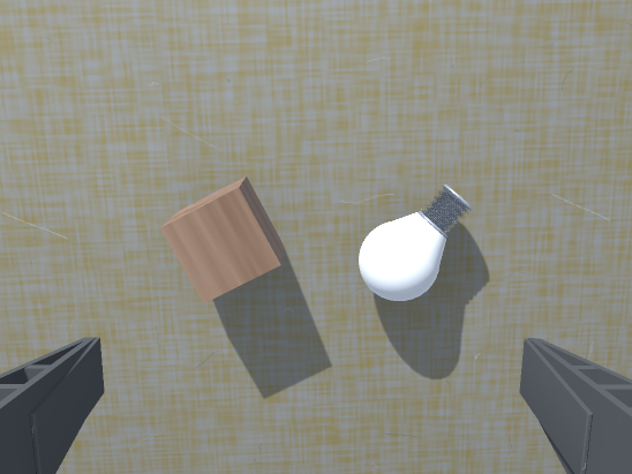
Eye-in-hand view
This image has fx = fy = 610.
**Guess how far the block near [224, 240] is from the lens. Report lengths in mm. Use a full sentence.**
The block near [224, 240] has a depth from the camera of 244 mm.

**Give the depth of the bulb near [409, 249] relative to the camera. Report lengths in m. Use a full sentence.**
Measured from the camera, the bulb near [409, 249] is 0.250 m away.

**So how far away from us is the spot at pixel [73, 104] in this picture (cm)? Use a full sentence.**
From where the picture was taken, the spot at pixel [73, 104] is about 26.5 cm away.

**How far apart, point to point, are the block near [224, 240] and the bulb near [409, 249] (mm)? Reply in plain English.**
Straight-line distance, the block near [224, 240] to the bulb near [409, 249]: 75 mm.

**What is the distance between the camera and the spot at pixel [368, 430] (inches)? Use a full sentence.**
The distance from the camera to the spot at pixel [368, 430] is 12.0 in.

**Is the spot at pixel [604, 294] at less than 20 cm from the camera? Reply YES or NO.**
NO

